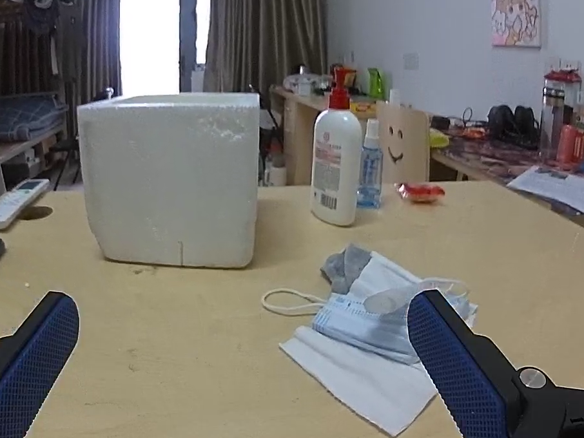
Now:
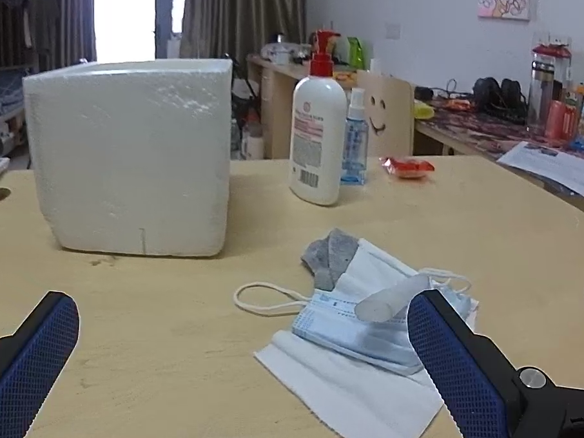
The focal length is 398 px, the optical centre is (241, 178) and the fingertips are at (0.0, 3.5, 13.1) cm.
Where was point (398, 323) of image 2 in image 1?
[401, 319]
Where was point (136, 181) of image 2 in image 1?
[177, 200]
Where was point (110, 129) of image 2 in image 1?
[155, 154]
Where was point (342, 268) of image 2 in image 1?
[355, 275]
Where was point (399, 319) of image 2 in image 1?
[401, 315]
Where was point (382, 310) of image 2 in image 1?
[386, 303]
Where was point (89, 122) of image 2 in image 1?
[137, 148]
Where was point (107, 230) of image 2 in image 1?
[148, 243]
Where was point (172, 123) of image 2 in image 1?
[209, 150]
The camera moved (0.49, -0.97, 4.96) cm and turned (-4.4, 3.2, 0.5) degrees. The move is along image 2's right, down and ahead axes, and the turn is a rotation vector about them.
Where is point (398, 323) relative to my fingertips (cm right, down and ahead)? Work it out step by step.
Match in image 1: (401, 319)
Lens distortion: large, but it has little effect on this depth
Corrected for the turn = (401, 319) rotated by (4.4, -3.2, -0.5) degrees = (373, 282)
Disparity in y = 282 - 323 = -41 px
Pixels from centre = 282 - 178 = 104 px
Depth = (focal length * move down - pixels from centre * move ahead) / disparity = (398 * (-0.97) - 104 * 4.96) / (-41) = (-386.06 - 515.84) / (-41) = -901.9 / (-41) = 22.0 cm
Right of the camera ~ 9.7 cm
Down from the camera ~ 9.0 cm
Offset = (right, down, depth) - fingertips = (9.7, 9.0, 22.0) - (0.0, 3.5, 13.1) = (9.7, 5.5, 8.9) cm
If I closed now, would that point be between the fingertips? no
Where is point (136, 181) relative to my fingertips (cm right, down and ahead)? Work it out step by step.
Match in image 1: (177, 200)
Lens distortion: too large to triangulate
Depth by eye ~ 31.5 cm
Right of the camera ~ -8.5 cm
Down from the camera ~ 0.2 cm
Offset = (right, down, depth) - fingertips = (-8.5, 0.2, 31.5) - (0.0, 3.5, 13.1) = (-8.5, -3.3, 18.4) cm
If I closed now, would that point be between the fingertips? no
